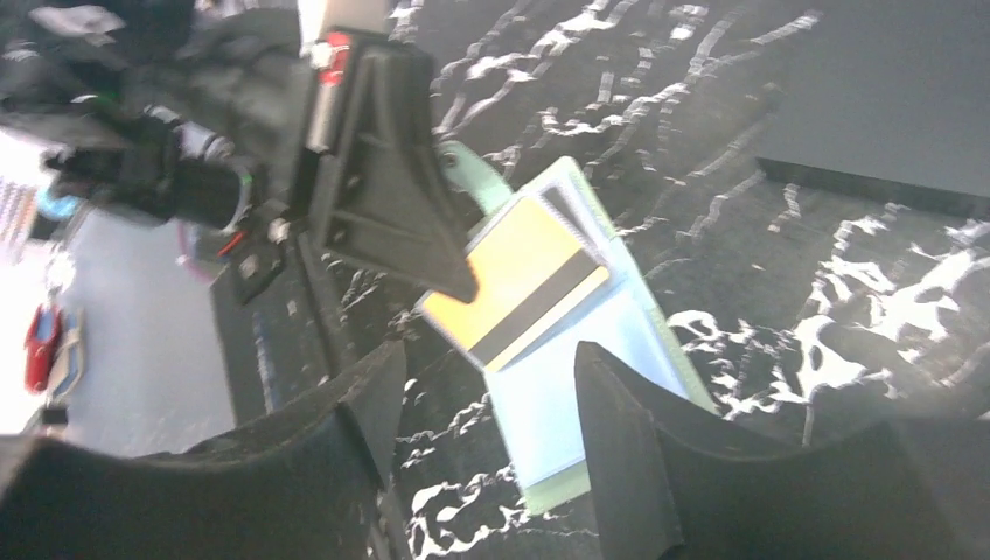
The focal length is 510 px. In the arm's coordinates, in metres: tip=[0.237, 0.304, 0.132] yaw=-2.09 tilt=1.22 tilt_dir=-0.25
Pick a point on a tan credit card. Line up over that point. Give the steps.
Tan credit card: at (537, 268)
Going straight down, the gripper lands at: (618, 373)
Offset right in the picture ~ -0.026 m
Offset up in the picture ~ 0.050 m
Picture right, in the arm's axes = (cos(yaw), sin(yaw)) = (cos(-2.09), sin(-2.09)) = (-0.496, -0.868)
Picture up, in the arm's axes = (-sin(yaw), cos(yaw)) = (0.868, -0.496)
Move = offset right * picture right + offset up * picture up = -0.026 * (-0.496, -0.868) + 0.050 * (0.868, -0.496) = (0.056, -0.002) m
New position = tip + move = (0.237, 0.304) + (0.056, -0.002) = (0.293, 0.302) m
Length of the move = sqrt(0.056**2 + (-0.002)**2) = 0.056 m
Lined up already (within 0.02 m)? 0.056 >= 0.02, so no
